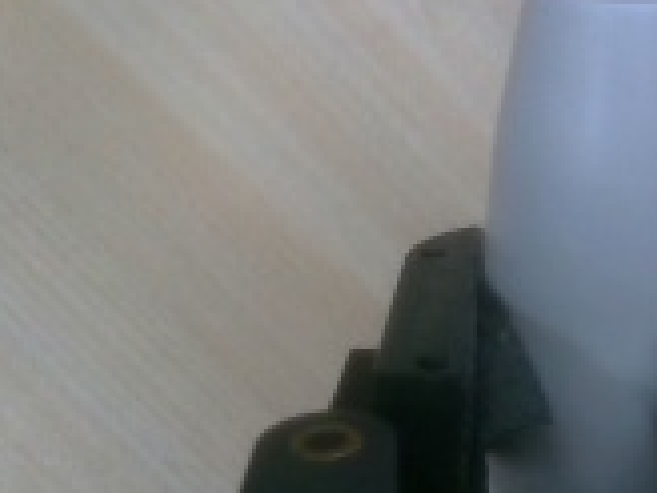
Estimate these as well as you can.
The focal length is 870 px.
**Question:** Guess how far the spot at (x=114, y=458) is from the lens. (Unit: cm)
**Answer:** 17.9 cm

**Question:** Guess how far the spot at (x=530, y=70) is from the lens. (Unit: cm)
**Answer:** 7.8 cm

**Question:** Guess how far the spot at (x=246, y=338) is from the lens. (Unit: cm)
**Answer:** 17.4 cm

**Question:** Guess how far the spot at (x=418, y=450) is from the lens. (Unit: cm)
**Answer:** 7.3 cm

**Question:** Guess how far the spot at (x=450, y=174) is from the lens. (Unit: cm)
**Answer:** 16.7 cm

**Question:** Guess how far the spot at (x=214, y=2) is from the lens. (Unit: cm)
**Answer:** 17.6 cm

